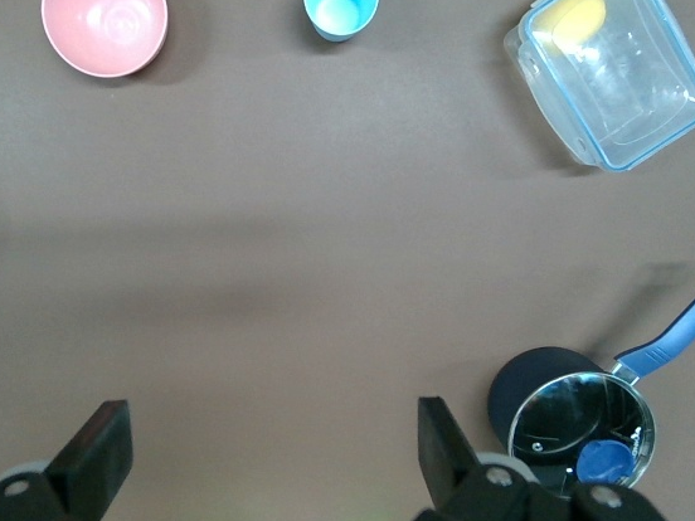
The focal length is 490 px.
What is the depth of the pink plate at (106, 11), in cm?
52.2
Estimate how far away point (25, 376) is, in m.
0.64
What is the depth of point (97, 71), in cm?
54.5
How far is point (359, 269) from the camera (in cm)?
61.1
